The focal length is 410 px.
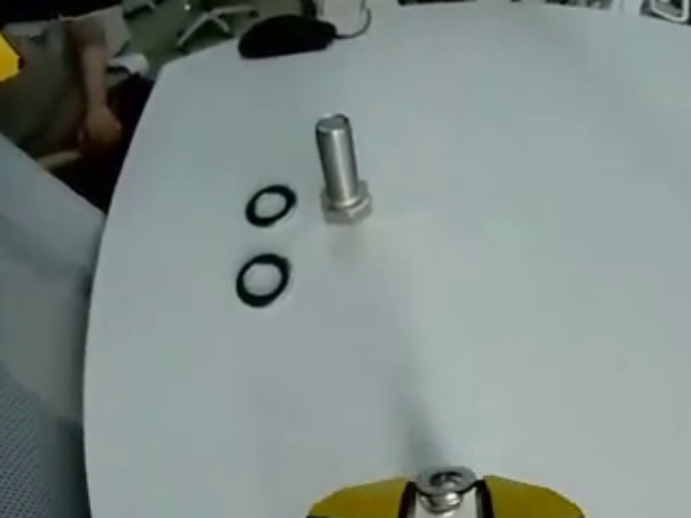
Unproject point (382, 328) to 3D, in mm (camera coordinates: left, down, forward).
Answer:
(-19, 36, 210)

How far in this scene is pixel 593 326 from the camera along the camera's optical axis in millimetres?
190

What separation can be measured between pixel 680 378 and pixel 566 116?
0.234 m

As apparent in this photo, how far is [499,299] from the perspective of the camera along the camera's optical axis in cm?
20.9

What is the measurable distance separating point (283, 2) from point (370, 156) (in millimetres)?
3221

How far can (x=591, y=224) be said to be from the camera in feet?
0.750

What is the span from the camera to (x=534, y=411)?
171 mm

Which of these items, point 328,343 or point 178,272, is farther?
point 178,272

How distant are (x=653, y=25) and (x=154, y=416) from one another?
78.8cm

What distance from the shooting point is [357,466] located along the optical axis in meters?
0.171

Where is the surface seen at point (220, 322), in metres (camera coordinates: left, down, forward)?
(0.074, 0.035, 0.228)

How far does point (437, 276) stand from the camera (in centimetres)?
22.3

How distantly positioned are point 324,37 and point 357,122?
0.525 feet

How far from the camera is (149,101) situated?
413 mm

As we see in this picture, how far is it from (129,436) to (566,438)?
9.34 inches

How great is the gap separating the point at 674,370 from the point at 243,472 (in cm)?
23.9

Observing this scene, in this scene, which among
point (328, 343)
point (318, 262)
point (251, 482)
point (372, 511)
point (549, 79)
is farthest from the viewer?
point (549, 79)

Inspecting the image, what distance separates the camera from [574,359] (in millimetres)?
182

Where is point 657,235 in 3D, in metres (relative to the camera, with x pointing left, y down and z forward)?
(-0.208, -0.021, 0.216)

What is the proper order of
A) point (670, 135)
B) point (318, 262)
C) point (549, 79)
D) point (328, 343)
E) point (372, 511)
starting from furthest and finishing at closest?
point (549, 79) > point (670, 135) > point (318, 262) > point (328, 343) > point (372, 511)

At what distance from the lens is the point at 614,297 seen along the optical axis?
0.197 meters

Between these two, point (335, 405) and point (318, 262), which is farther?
point (318, 262)

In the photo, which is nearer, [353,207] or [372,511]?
[372,511]
